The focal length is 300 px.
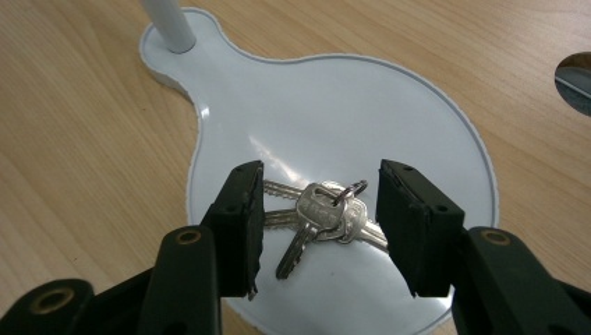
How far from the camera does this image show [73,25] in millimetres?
239

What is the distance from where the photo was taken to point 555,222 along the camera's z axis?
164 mm

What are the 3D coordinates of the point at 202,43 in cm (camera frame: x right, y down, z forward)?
(-6.4, -8.5, 20.8)

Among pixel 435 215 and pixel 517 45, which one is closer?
pixel 435 215

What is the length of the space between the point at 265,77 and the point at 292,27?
5.5 cm

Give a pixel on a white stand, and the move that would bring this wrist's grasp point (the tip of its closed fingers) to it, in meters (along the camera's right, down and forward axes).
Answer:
(314, 105), offset (0.003, -0.044, 0.074)

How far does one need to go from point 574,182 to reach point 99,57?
323 millimetres

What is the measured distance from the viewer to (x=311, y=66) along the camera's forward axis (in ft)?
0.639

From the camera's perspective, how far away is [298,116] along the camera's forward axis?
7.28 inches

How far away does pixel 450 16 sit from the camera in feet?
0.702

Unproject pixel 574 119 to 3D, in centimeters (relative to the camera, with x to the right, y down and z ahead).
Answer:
(16.9, -2.9, 18.2)

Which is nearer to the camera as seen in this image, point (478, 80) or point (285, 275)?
point (285, 275)

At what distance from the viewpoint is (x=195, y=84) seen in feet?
0.645

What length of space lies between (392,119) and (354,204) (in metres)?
0.058

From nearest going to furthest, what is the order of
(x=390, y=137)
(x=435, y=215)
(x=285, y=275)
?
1. (x=435, y=215)
2. (x=285, y=275)
3. (x=390, y=137)

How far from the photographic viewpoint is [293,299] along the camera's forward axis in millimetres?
150

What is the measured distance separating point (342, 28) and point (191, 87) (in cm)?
11.4

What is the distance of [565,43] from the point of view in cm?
19.9
